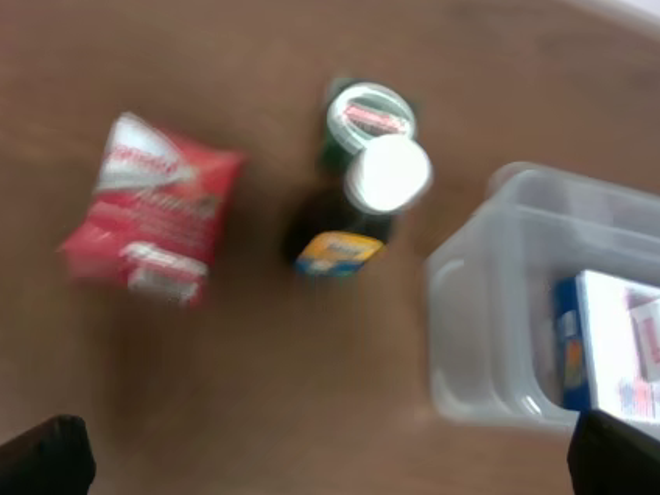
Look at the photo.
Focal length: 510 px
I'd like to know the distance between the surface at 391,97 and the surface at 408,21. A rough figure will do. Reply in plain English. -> The distance is about 5 inches.
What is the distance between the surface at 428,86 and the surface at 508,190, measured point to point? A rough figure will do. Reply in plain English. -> Around 7 inches.
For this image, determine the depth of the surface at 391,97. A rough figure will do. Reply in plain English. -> It's 14 inches away.
